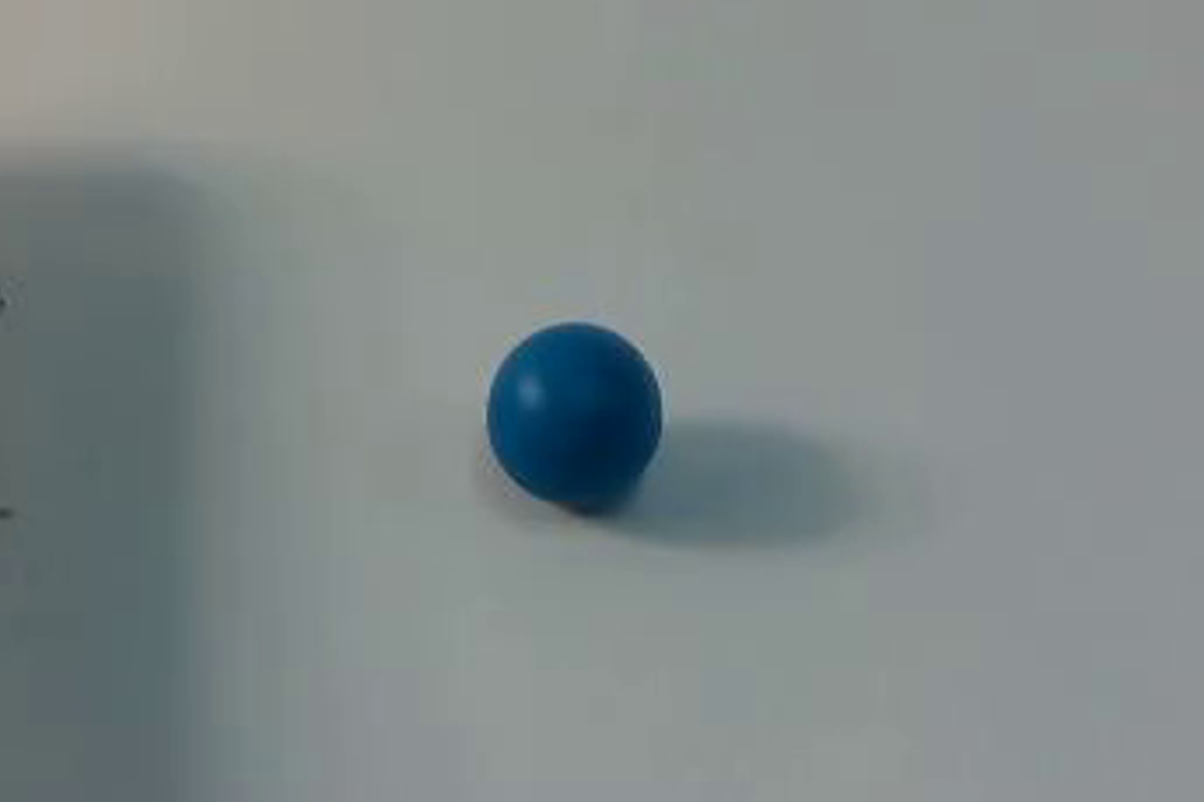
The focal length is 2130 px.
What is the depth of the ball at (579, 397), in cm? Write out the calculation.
Physical size ≈ 4.4 cm
Opposite edges: (544, 503), (603, 327)
Apparent size = √((603 - 544)² + (503 - 327)²) = 186 px
Depth = focal length · physical size / apparent size = 2130 · 4.4 / 186 = 50.4 cm
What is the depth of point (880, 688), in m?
0.487
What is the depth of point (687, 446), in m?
0.539
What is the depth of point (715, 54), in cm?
64.5
